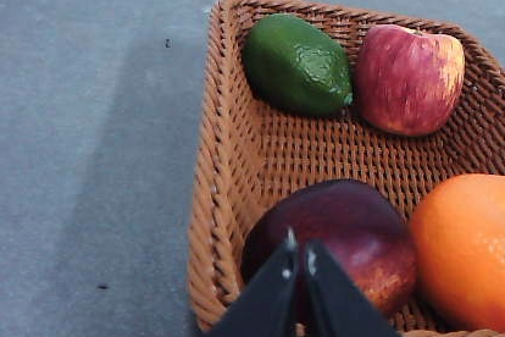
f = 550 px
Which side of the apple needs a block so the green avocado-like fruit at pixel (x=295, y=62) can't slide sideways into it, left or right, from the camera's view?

Left.

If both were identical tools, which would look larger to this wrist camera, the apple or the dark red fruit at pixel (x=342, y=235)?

The dark red fruit.

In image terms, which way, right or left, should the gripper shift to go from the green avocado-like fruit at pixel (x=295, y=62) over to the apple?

Right.

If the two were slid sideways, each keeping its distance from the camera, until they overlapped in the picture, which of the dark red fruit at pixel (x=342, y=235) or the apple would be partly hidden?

The apple.

